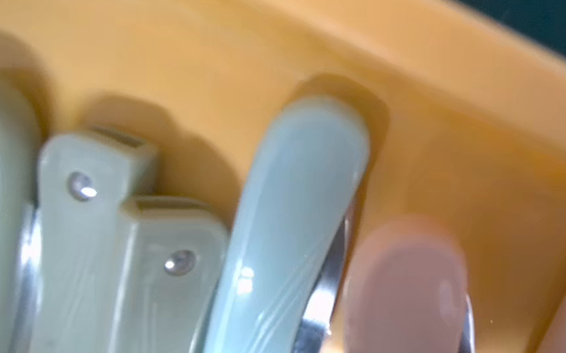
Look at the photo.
what depth is the pink fruit knife at (398, 338) at
Round it. -> Roughly 0.08 m.
Find the distance between the point at (229, 338) and the camera. Round it. -> Its depth is about 0.10 m.
how far is it the pink fruit knife at (398, 338) to the point at (522, 273)
Round it. -> About 0.04 m.
How far is the point at (484, 310) from me, looking through this camera? Round it. -> 0.10 m from the camera.
Can you tell how far the point at (522, 273) is from the camera? Round it. -> Looks like 0.09 m.
What depth would a depth sensor at the camera report for the point at (546, 210)? Round it. -> 0.09 m from the camera.
Report the depth value at the point at (332, 203). Round it. -> Around 0.09 m.
From this vantage point, how far off is the point at (203, 227)? Round it. -> The depth is 0.10 m.
